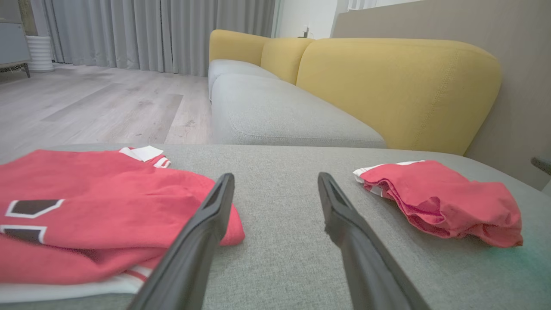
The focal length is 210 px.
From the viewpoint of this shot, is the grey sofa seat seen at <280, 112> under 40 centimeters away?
no

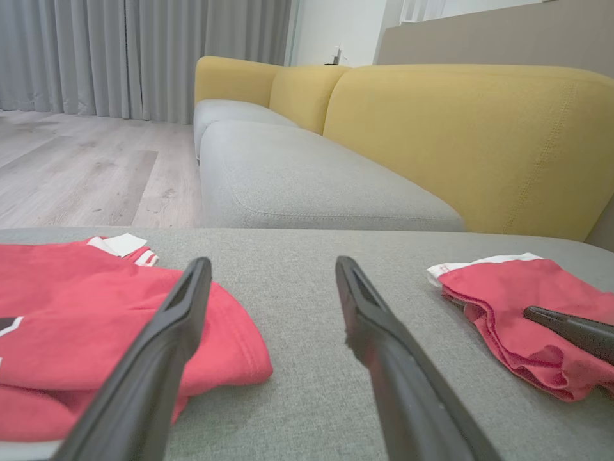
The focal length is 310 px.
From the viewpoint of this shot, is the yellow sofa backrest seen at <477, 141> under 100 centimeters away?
yes

